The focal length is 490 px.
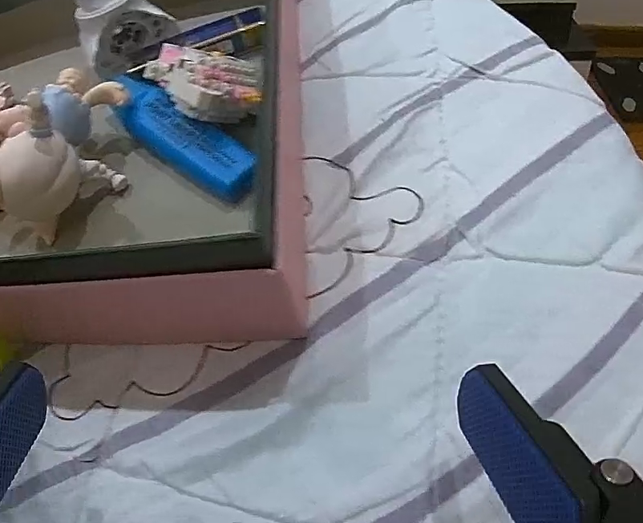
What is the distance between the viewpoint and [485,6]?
248 mm

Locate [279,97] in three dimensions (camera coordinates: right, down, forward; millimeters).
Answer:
(-13, -54, 156)

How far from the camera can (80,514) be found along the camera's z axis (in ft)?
0.457

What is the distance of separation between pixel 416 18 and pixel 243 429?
0.739 ft

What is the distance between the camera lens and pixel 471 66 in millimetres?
223

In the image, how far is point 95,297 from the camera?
5.53 inches

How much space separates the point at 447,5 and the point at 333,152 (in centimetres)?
13.0

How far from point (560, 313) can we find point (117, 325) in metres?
0.153

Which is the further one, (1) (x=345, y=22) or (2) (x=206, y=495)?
(1) (x=345, y=22)

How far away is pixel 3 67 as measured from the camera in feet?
0.951

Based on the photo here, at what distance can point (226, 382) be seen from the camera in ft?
0.530

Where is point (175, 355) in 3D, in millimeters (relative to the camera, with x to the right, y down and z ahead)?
(-51, 34, 169)

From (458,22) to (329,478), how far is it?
0.757 ft

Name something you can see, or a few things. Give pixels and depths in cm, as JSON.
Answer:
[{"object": "white quilt", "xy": [419, 241], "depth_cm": 17.9}, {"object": "box", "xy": [50, 302], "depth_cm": 14.3}]

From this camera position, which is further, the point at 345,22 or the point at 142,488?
the point at 345,22

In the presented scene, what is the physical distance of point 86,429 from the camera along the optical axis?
15.7cm

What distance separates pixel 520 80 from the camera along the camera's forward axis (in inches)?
8.45

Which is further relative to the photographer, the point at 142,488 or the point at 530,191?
the point at 530,191
